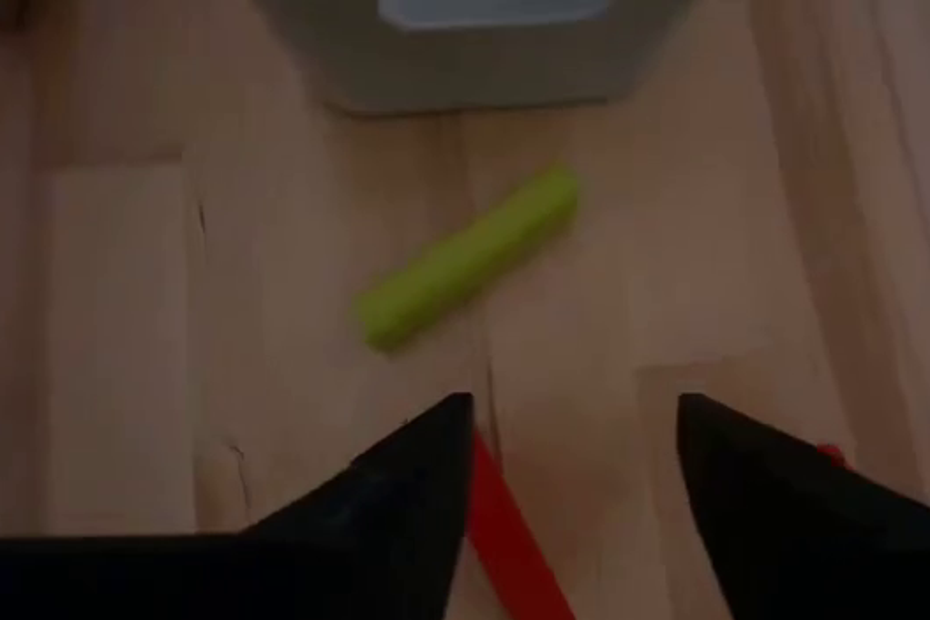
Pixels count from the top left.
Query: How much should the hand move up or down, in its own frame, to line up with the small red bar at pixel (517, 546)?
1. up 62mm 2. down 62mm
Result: 2
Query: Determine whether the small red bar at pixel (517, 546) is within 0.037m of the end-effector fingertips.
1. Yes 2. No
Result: 2
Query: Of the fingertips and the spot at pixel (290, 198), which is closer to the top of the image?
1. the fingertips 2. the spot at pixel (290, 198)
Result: 2
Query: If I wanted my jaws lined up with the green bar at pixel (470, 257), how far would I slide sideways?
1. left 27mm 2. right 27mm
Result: 1
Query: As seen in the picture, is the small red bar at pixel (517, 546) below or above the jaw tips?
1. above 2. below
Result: 2
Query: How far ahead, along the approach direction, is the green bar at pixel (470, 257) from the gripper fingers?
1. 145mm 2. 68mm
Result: 2
